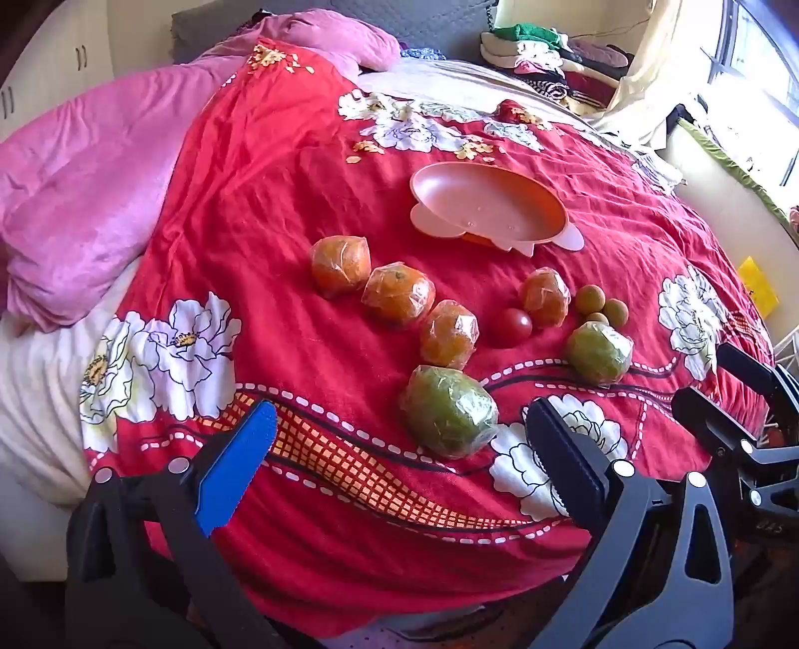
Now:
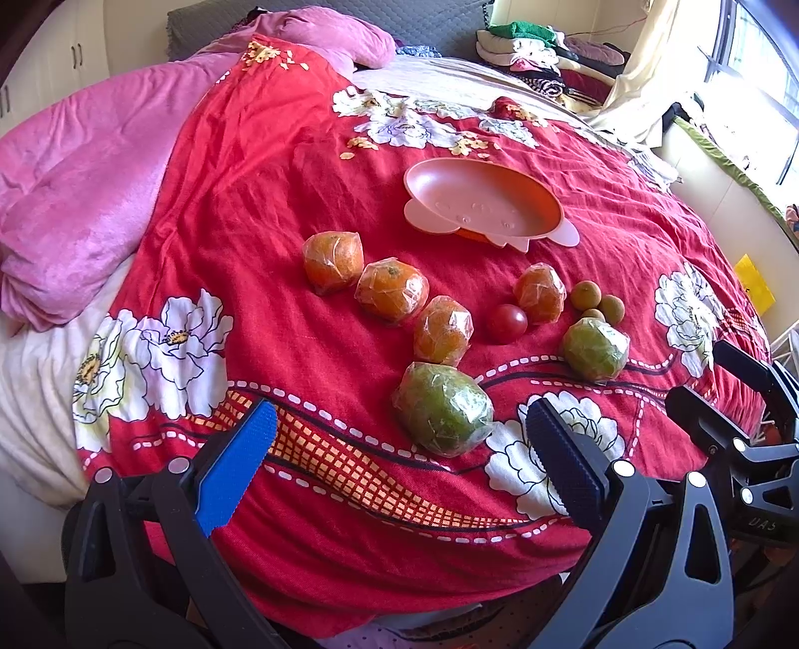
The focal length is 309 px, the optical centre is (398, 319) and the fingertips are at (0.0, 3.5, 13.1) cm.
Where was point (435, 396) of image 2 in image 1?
[441, 398]
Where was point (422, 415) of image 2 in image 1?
[428, 417]
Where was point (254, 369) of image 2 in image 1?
[262, 371]
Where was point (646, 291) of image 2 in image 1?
[650, 294]
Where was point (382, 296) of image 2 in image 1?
[389, 300]
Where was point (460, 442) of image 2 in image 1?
[465, 444]
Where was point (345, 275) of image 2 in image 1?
[353, 279]
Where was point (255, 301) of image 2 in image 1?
[263, 303]
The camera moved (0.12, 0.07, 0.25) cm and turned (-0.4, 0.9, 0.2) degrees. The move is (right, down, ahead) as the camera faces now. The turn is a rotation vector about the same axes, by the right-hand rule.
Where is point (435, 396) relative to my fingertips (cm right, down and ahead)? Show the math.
In image 1: (441, 398)
Lens distortion: small
Corrected for the turn = (441, 398) rotated by (0.4, -0.9, -0.2) degrees = (436, 395)
Disparity in x = 436 - 435 = 1 px, too small to triangulate
Depth ≈ 14.6 cm
Right of the camera = (x - centre x) × depth / focal length = (435 - 398) × 14.6 / 309 = 1.7 cm
Down from the camera = (y - centre y) × depth / focal length = (396 - 319) × 14.6 / 309 = 3.6 cm
Offset = (right, down, depth) - fingertips = (1.7, 3.6, 14.6) - (0.0, 3.5, 13.1) = (1.7, 0.1, 1.5) cm
Between the fingers? maybe
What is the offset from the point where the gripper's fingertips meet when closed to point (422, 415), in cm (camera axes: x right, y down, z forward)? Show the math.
In image 1: (428, 417)
Lens distortion: small
Corrected for the turn = (428, 417) rotated by (0.4, -0.9, -0.2) degrees = (423, 414)
Disparity in x = 423 - 422 = 1 px, too small to triangulate
Depth ≈ 14.6 cm
Right of the camera ≈ 1.2 cm
Down from the camera ≈ 4.7 cm
Offset = (right, down, depth) - fingertips = (1.2, 4.7, 14.6) - (0.0, 3.5, 13.1) = (1.2, 1.2, 1.5) cm
Between the fingers? maybe
